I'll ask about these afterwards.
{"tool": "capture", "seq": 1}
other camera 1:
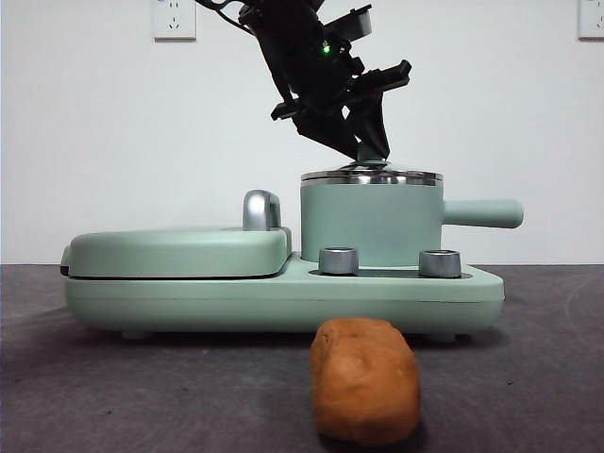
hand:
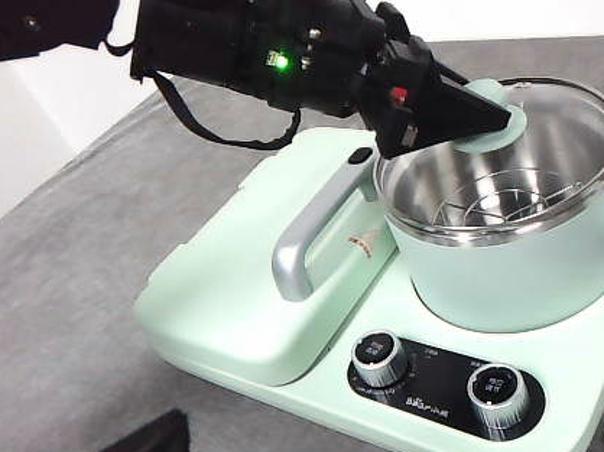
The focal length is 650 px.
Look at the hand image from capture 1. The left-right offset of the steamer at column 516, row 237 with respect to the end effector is 6.7 cm right.
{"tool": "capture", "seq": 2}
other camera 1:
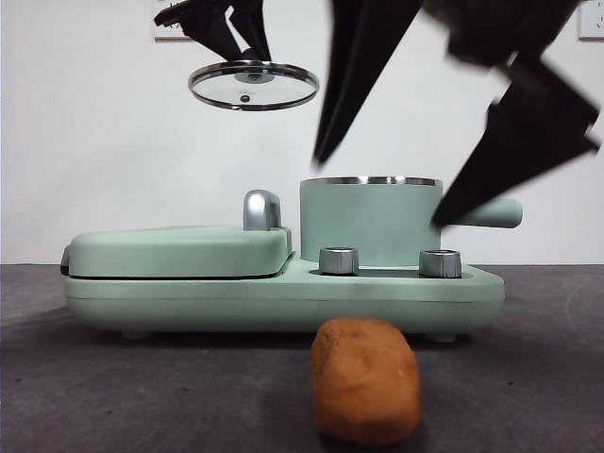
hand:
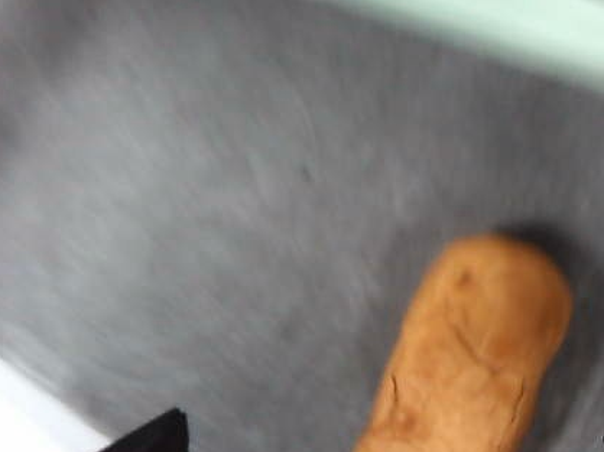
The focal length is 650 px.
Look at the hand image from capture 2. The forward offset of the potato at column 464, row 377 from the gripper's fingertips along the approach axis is 5.8 cm.
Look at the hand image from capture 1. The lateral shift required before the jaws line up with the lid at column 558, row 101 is 10.5 cm right.
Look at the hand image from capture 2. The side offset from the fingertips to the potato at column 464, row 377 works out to 1.9 cm right.
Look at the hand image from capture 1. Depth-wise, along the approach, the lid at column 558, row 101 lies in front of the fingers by 33.0 cm.
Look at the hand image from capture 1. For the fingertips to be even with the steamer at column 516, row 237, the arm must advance 24.3 cm.
